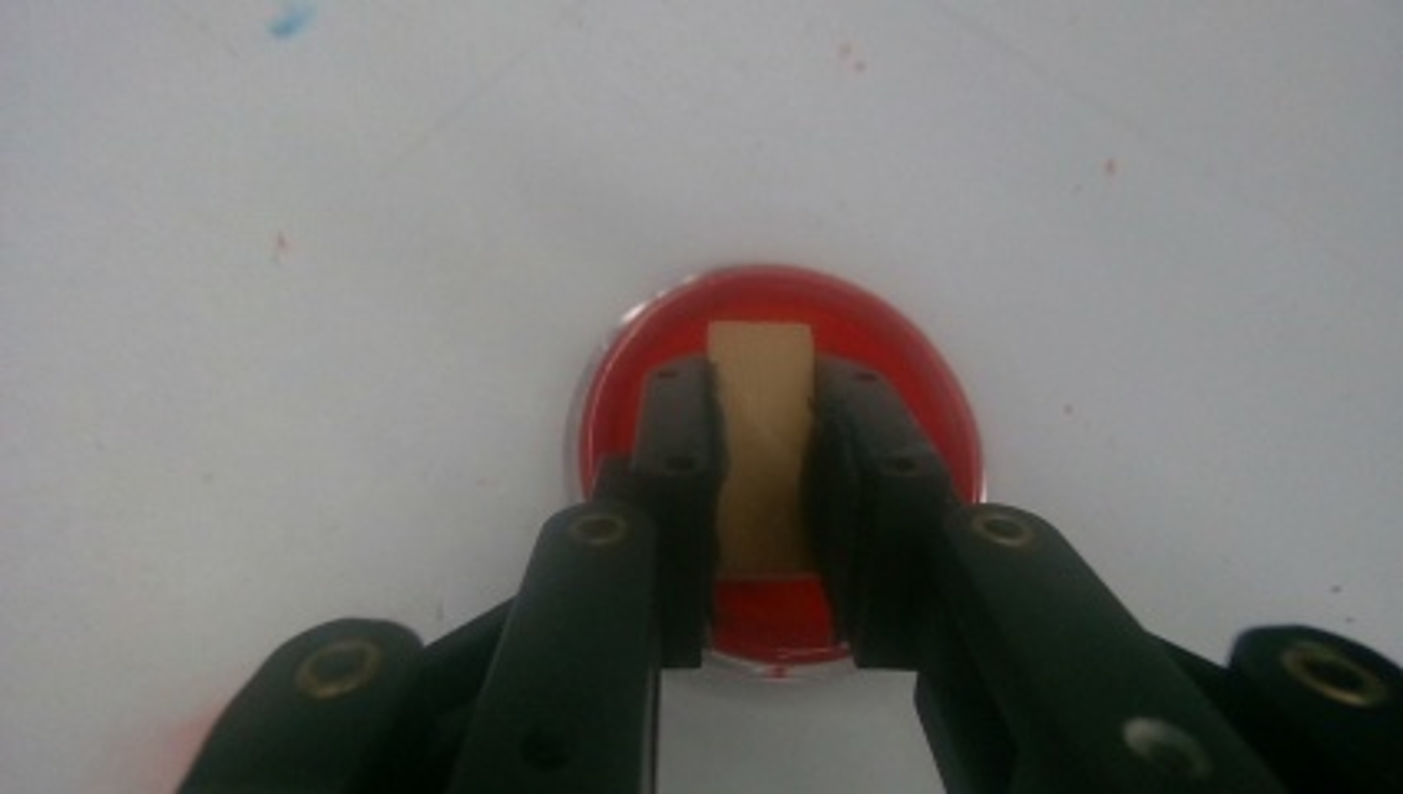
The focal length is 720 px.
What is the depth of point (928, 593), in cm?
7.4
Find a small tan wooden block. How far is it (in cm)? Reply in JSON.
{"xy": [762, 352], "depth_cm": 10.1}
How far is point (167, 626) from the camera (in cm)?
12.4
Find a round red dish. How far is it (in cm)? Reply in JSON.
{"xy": [772, 630], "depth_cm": 11.9}
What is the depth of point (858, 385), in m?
0.094
